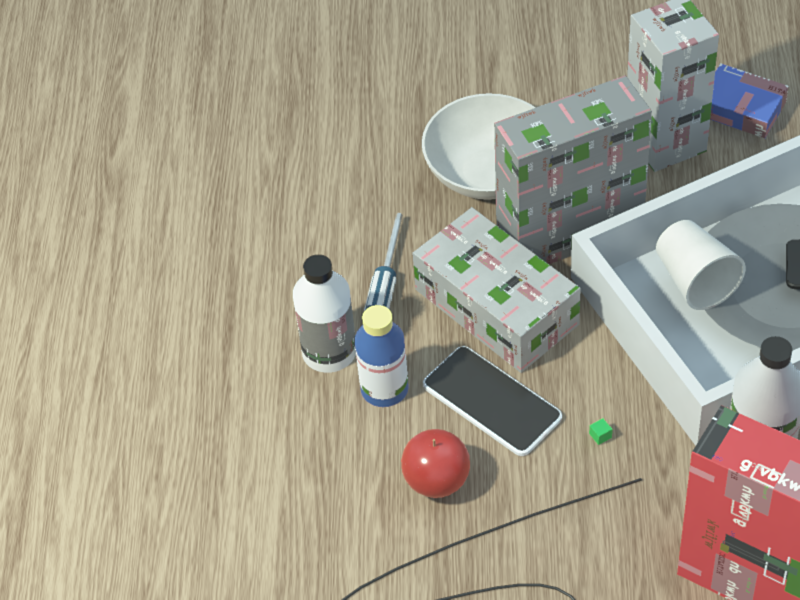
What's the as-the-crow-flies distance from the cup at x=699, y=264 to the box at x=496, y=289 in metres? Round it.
Roughly 0.2 m in a straight line.
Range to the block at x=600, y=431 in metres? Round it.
Looks like 2.0 m.
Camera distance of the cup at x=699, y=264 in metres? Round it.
Roughly 2.0 m from the viewpoint.
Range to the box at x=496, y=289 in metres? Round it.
Looks like 2.1 m.
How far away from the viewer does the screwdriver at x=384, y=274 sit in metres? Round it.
It's about 2.1 m away.
